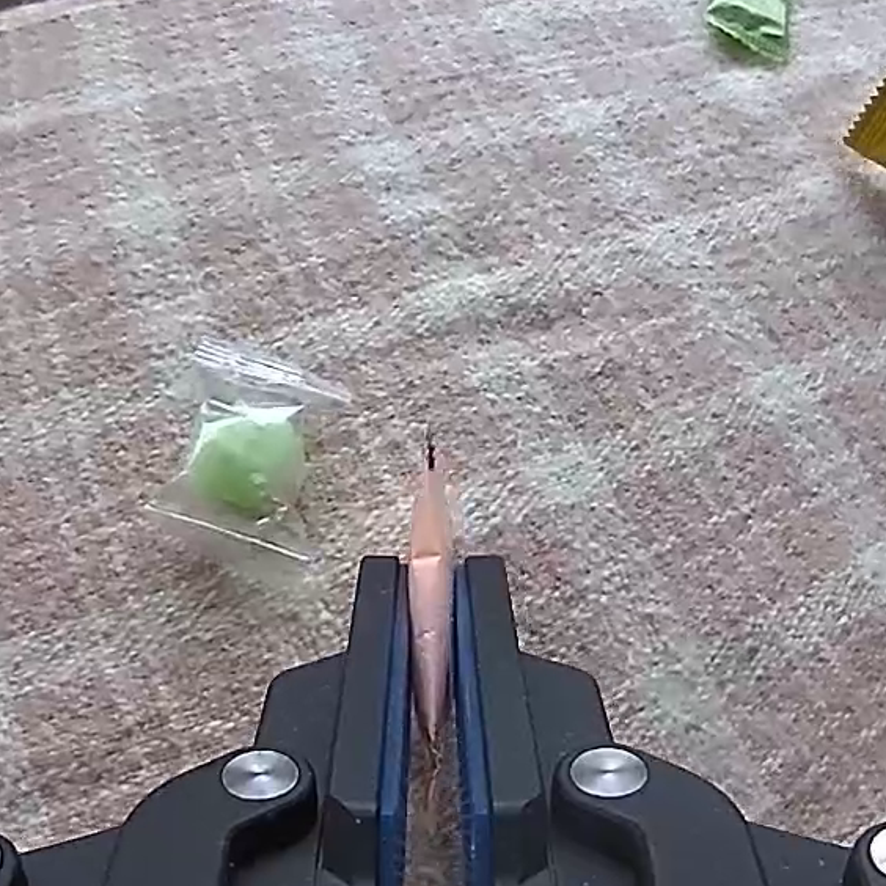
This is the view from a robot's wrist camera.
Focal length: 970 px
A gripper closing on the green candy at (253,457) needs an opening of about 0.017 metres.
